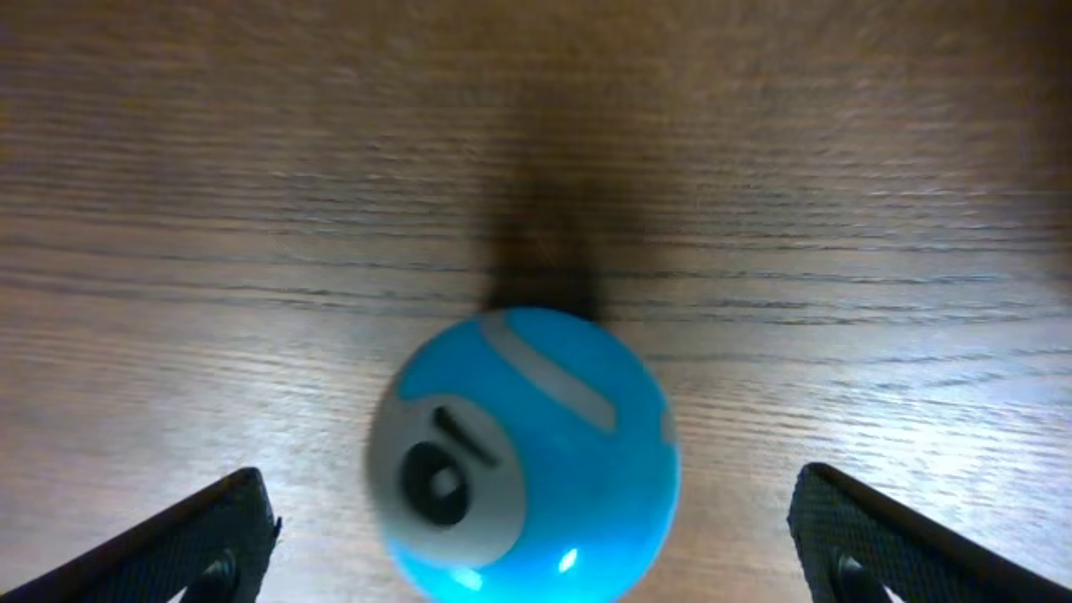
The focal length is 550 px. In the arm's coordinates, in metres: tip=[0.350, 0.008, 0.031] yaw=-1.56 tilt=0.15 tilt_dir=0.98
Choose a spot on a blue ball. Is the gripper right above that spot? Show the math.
Blue ball: at (526, 454)
Where the gripper would land: (531, 495)
Error right in the image ≈ 0.000 m
Error up in the image ≈ 0.014 m
Image right, in the arm's axes = (cos(yaw), sin(yaw)) = (cos(-1.56), sin(-1.56)) = (0.011, -1.000)
Image up, in the arm's axes = (-sin(yaw), cos(yaw)) = (1.000, 0.011)
Move = error right × image right + error up × image up = 0.000 × (0.011, -1.000) + 0.014 × (1.000, 0.011) = (0.014, 0.000) m
Goal = tip + move = (0.350, 0.008) + (0.014, 0.000) = (0.364, 0.008) m
Length of the move = √(0.014² + 0.000²) = 0.014 m
Lined up (within 0.02 m)? 0.014 < 0.02, so yes
